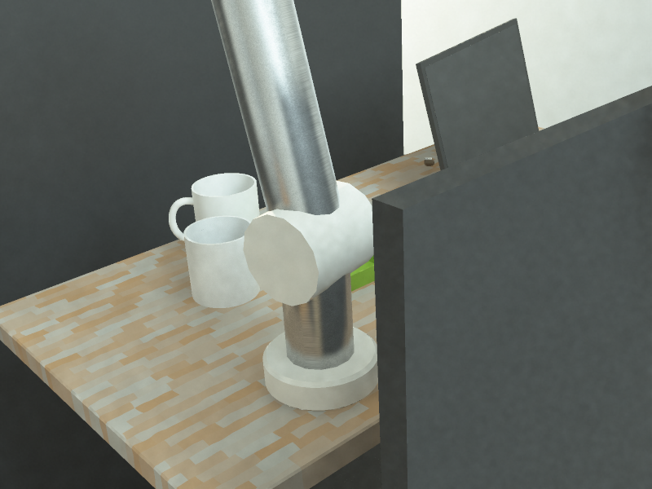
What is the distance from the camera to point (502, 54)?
1.397m

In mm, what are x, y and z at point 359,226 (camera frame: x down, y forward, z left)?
(-17, 789, -32)

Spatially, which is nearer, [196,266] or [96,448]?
[196,266]

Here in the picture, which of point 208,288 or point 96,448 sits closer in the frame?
point 208,288

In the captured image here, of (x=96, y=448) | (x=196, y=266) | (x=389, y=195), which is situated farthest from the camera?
(x=96, y=448)

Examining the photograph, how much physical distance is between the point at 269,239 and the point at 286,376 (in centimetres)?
14.7

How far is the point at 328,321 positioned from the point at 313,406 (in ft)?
0.285

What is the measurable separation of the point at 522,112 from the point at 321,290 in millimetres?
812

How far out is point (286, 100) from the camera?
731 mm

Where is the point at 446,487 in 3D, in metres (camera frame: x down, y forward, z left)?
(0.137, 0.466, -0.068)

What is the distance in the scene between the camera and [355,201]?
0.798m

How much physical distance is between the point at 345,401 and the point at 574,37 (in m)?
3.587

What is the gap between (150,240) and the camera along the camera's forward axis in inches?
60.23

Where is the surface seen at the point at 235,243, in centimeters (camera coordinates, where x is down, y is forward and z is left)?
(-0.1, 99.4, 11.0)

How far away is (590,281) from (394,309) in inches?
6.72

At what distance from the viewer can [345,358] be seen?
0.836 meters

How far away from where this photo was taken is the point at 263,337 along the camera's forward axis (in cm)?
95.7

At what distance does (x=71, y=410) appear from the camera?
1.523 m

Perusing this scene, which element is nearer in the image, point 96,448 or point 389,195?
point 389,195

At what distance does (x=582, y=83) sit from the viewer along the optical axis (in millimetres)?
4105

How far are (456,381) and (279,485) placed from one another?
0.346 meters

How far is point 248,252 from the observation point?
795mm

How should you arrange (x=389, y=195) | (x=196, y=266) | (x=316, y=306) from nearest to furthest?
(x=389, y=195), (x=316, y=306), (x=196, y=266)
